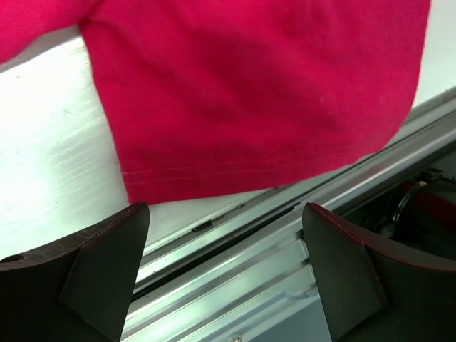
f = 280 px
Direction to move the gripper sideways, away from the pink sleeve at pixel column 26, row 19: right.
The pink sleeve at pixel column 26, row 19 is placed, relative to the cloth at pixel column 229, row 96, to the left in this shot.
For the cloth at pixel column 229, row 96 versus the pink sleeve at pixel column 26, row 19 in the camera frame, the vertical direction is down.
